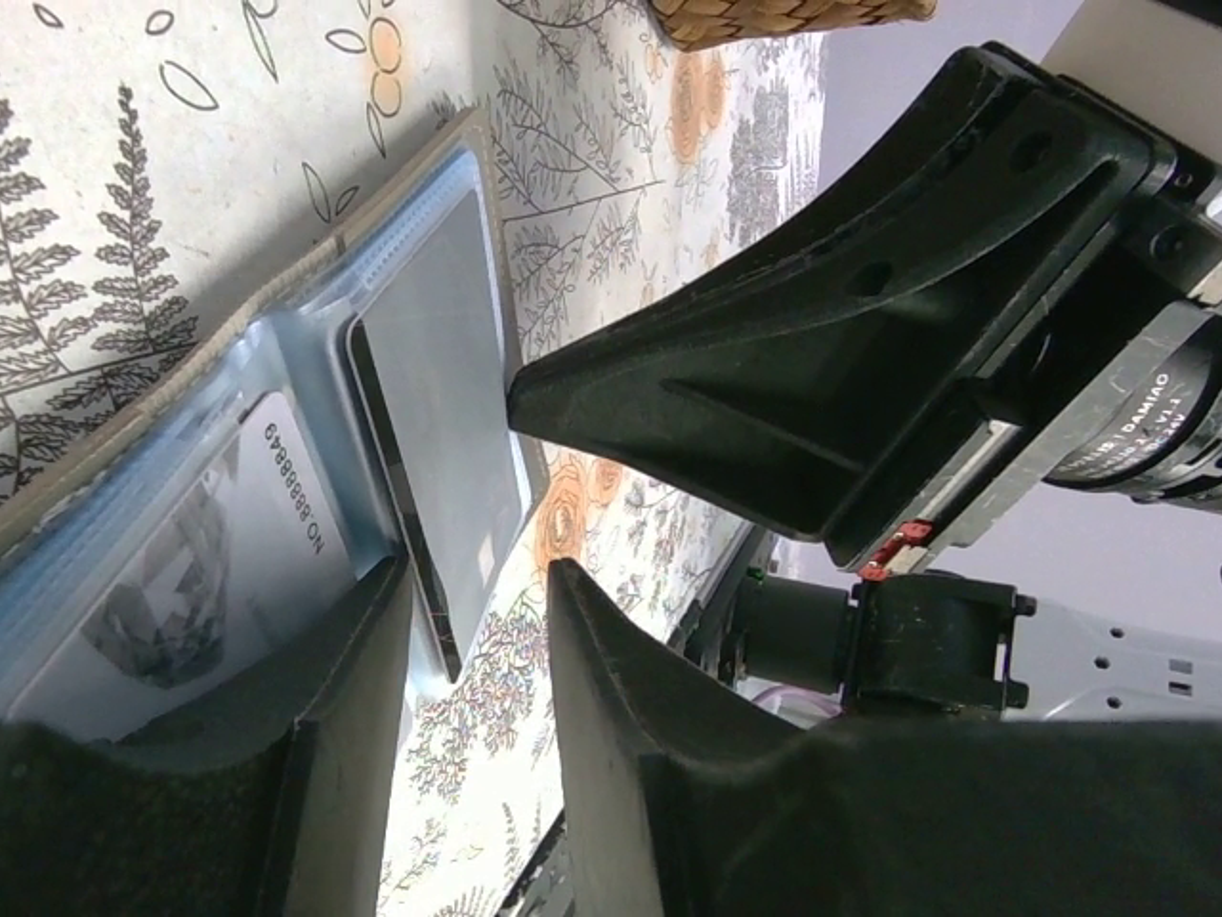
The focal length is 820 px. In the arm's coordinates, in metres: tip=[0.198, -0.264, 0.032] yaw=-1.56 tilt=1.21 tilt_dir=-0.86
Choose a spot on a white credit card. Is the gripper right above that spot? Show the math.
White credit card: at (237, 572)
Spot straight below the gripper: (427, 560)
Error right in the picture ≈ -0.046 m
Error up in the picture ≈ 0.012 m
Picture right, in the arm's axes = (cos(yaw), sin(yaw)) = (cos(-1.56), sin(-1.56)) = (0.011, -1.000)
Picture up, in the arm's axes = (-sin(yaw), cos(yaw)) = (1.000, 0.011)
Move = error right × picture right + error up × picture up = -0.046 × (0.011, -1.000) + 0.012 × (1.000, 0.011) = (0.011, 0.046) m
New position = tip + move = (0.198, -0.264) + (0.011, 0.046) = (0.209, -0.218) m
Length of the move = √(0.011² + 0.046²) = 0.047 m
Lined up (within 0.02 m)? 0.047 ≥ 0.02, so no
